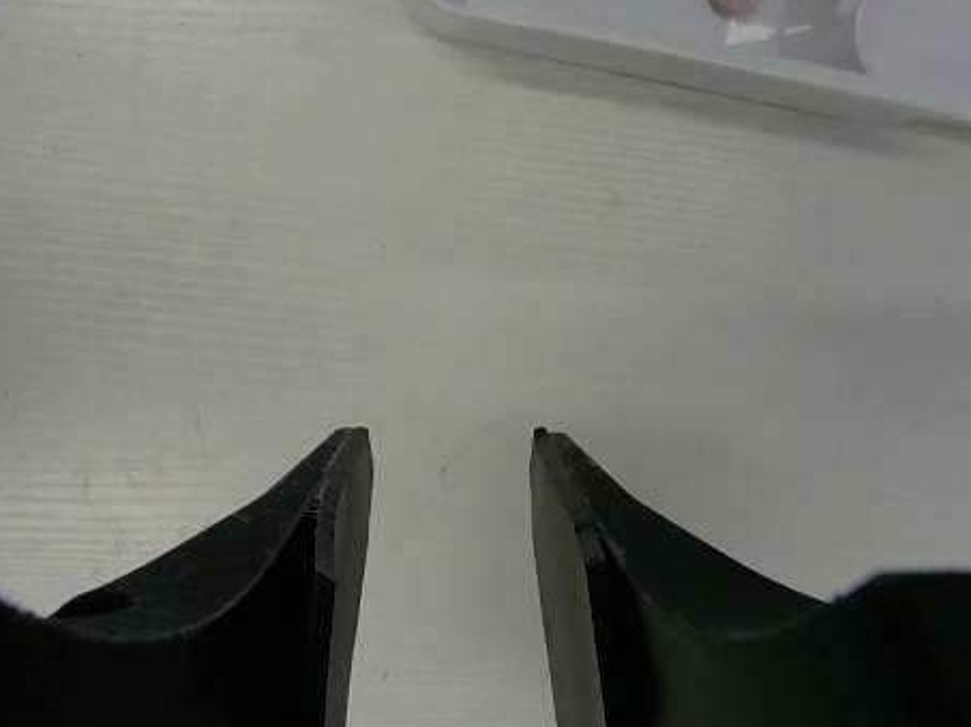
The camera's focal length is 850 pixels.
Can you see if the white plastic tray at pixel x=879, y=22 is left of the fingertips? Format: JSON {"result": false}
The white plastic tray: still ahead of the fingertips after they advance 26 cm in the direction they face? Format: JSON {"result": false}
